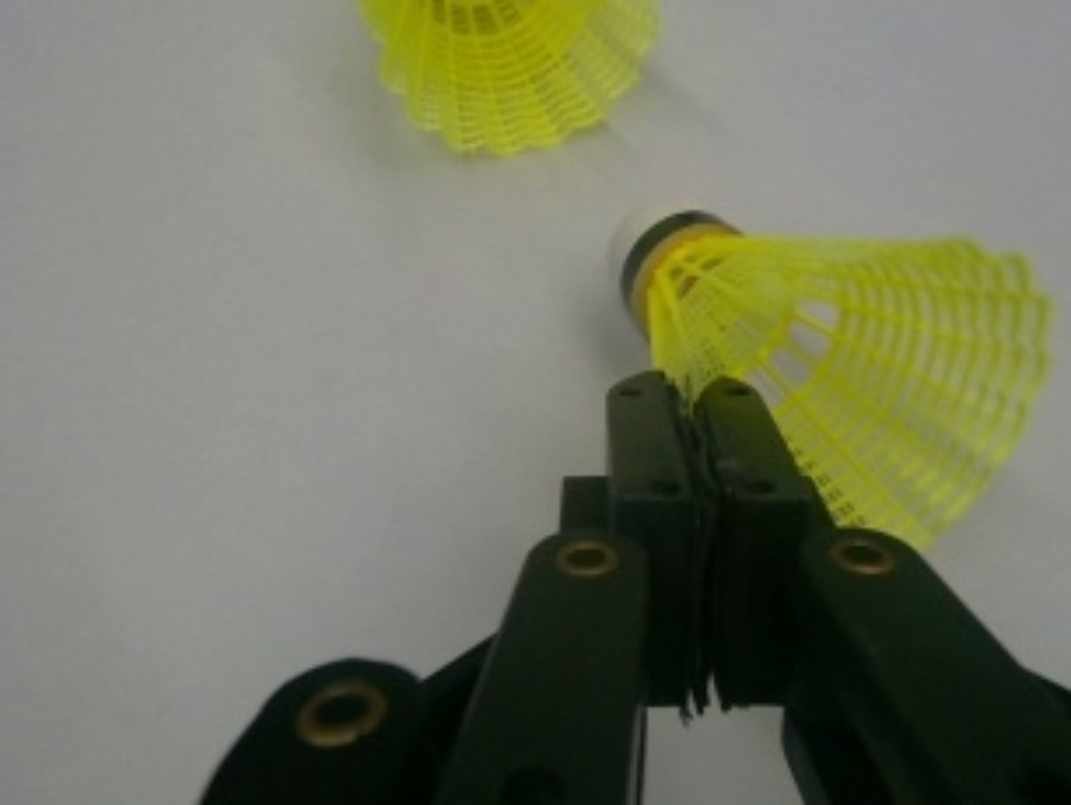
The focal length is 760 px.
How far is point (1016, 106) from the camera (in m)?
0.208
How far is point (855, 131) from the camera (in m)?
0.198
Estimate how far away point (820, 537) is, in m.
0.076
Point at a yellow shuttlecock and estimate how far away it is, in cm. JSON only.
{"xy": [516, 43], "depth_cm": 19.4}
